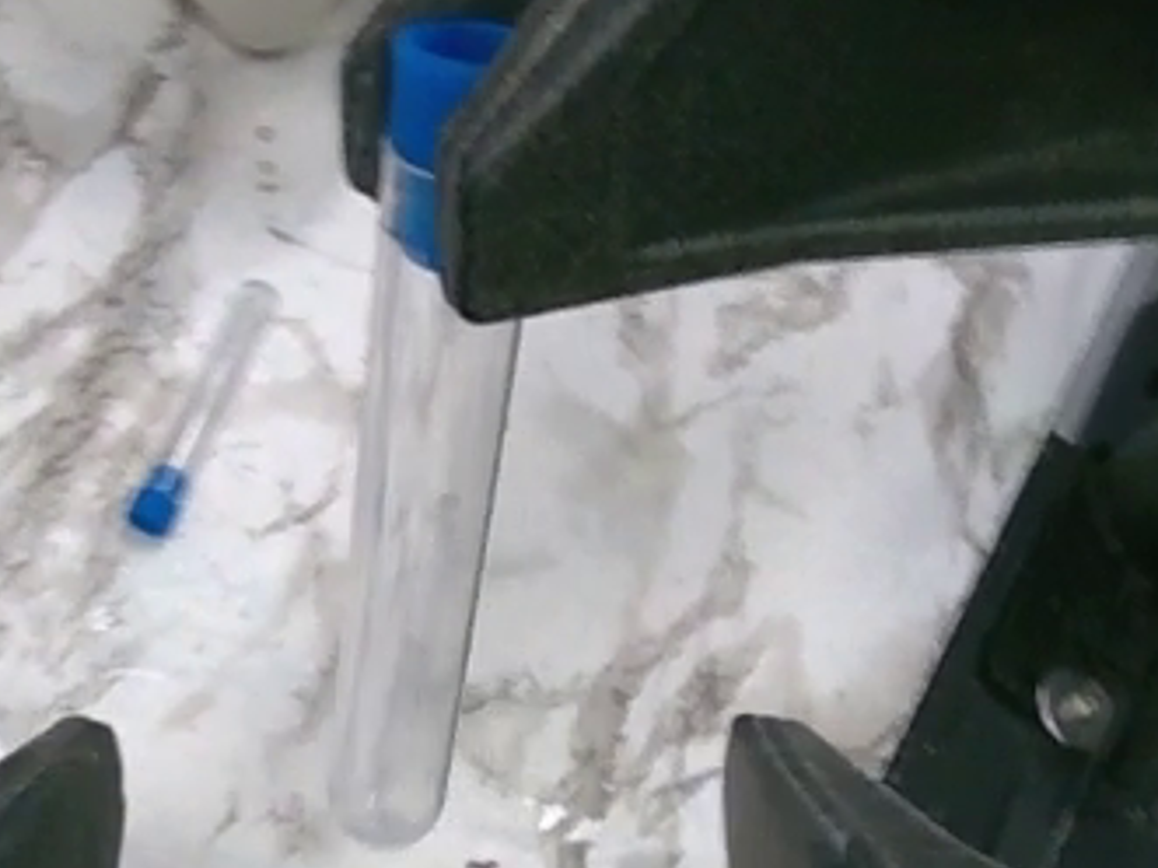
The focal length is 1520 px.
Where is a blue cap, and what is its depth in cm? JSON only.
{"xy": [442, 50], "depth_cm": 11.7}
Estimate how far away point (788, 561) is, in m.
0.49
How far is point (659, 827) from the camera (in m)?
0.44
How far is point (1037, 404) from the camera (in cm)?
55.6
